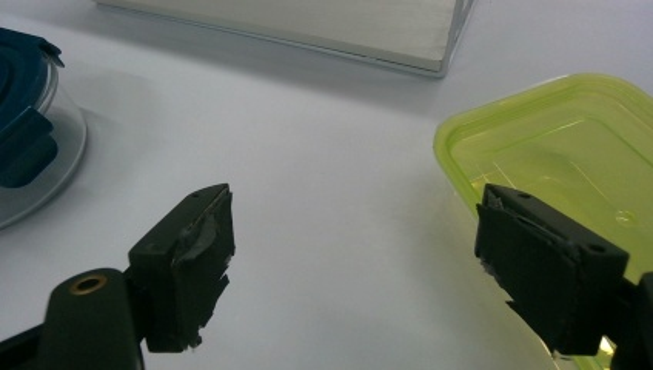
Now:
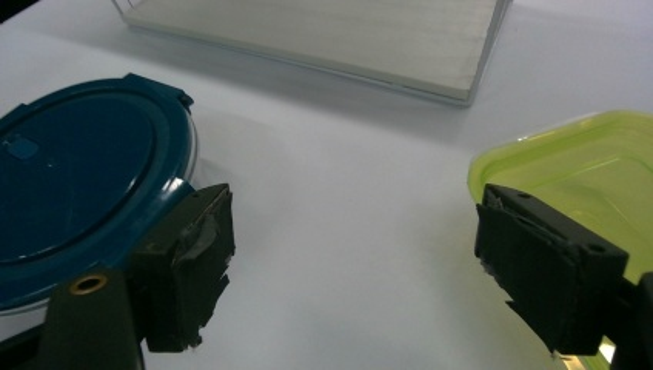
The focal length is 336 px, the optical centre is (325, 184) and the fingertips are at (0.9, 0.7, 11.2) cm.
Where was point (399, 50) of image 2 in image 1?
[373, 22]
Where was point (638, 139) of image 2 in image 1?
[601, 101]
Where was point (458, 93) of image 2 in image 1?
[430, 64]
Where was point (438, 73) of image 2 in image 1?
[411, 45]
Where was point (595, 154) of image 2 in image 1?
[559, 118]
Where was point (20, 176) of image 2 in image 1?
out of view
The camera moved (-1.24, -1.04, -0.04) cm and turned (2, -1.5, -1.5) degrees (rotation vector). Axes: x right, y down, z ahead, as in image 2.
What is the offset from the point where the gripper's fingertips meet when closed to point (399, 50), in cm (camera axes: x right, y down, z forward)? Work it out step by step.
Same point in image 1: (373, 22)
Lens distortion: small
Without the rotation = (373, 22) rotated by (-2, 1.5, 1.5) degrees = (385, 37)
Parallax in x = 385 - 399 = -14 px
Pixels from centre = 385 - 325 = 60 px
Depth = (focal length × move right - pixels from centre × move ahead) / parallax = (336 × (-1.24) - 60 × (-0.04)) / (-14) = (-416.64 - (-2.4)) / (-14) = -414.24 / (-14) = 29.6 cm
Right of the camera = (x - centre x) × depth / focal length = (399 - 325) × 29.6 / 336 = 6.5 cm
Down from the camera = (y - centre y) × depth / focal length = (50 - 184) × 29.6 / 336 = -11.8 cm
From the fingertips = (right, down, depth) - fingertips = (6.5, -11.8, 29.6) - (0.9, 0.7, 11.2) = (5.6, -12.5, 18.4) cm
Would closing now pinch that exact spot? no
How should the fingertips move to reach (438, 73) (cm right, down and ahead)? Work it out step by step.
Same point in image 1: (411, 45)
Lens distortion: small
Without the rotation = (411, 45) rotated by (-2, 1.5, 1.5) degrees = (423, 60)
Parallax in x = 423 - 438 = -15 px
Pixels from centre = 423 - 325 = 98 px
Depth = (focal length × move right - pixels from centre × move ahead) / parallax = (336 × (-1.24) - 98 × (-0.04)) / (-15) = (-416.64 - (-3.92)) / (-15) = -412.72 / (-15) = 27.5 cm
Right of the camera = (x - centre x) × depth / focal length = (438 - 325) × 27.5 / 336 = 9.2 cm
Down from the camera = (y - centre y) × depth / focal length = (73 - 184) × 27.5 / 336 = -9.1 cm
From the fingertips = (right, down, depth) - fingertips = (9.2, -9.1, 27.5) - (0.9, 0.7, 11.2) = (8.3, -9.8, 16.3) cm
Would closing now pinch that exact spot? no
